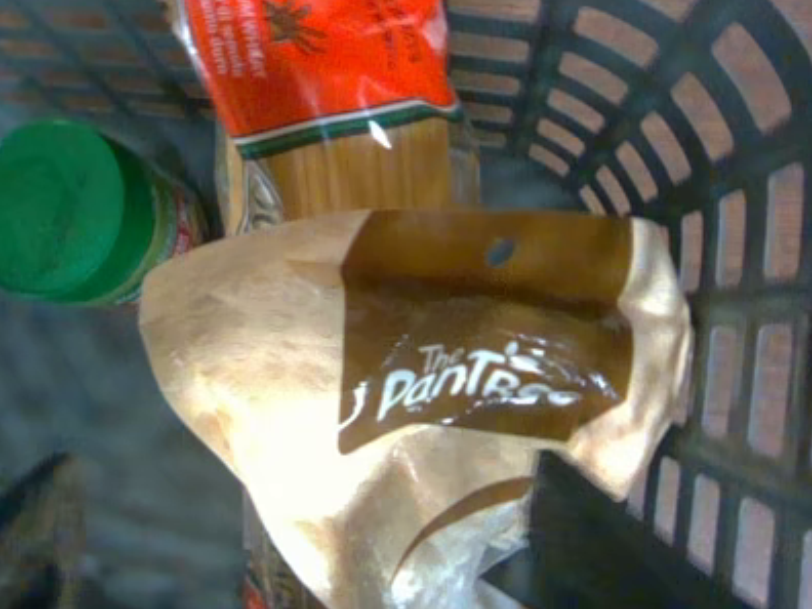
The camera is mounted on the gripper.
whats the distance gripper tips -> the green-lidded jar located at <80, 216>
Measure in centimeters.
Roughly 16.0 centimeters.
